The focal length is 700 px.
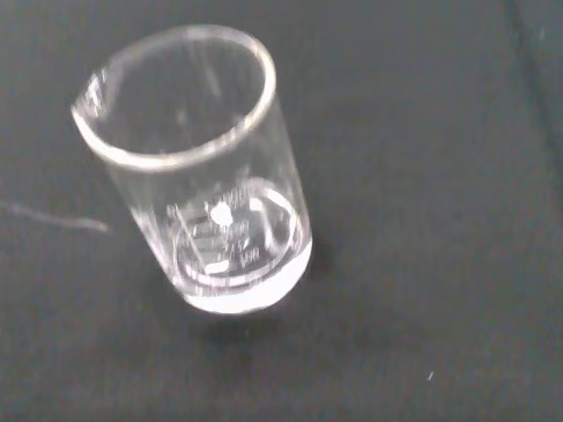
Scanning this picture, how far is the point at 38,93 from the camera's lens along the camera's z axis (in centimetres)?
41.8

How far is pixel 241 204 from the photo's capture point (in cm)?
25.6

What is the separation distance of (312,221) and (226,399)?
9.0cm

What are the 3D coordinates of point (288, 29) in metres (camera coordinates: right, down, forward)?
(0.004, -0.108, 0.416)

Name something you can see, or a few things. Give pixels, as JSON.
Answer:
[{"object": "single beaker", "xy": [193, 169]}]

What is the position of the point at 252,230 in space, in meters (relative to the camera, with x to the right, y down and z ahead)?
(-0.011, 0.008, 0.269)

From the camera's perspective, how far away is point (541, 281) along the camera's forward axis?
11.02 inches

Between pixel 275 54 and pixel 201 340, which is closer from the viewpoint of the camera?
pixel 201 340

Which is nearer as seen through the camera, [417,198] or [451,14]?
[417,198]

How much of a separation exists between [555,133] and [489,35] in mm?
79

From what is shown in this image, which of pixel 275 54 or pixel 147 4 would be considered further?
pixel 147 4

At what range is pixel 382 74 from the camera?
374 millimetres

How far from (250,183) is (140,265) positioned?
93 millimetres

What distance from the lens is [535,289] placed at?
0.913ft

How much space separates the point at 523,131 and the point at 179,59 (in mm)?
163

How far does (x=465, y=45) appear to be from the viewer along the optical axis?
1.240 feet

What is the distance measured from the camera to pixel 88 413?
27.6cm

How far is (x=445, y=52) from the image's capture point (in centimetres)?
37.7
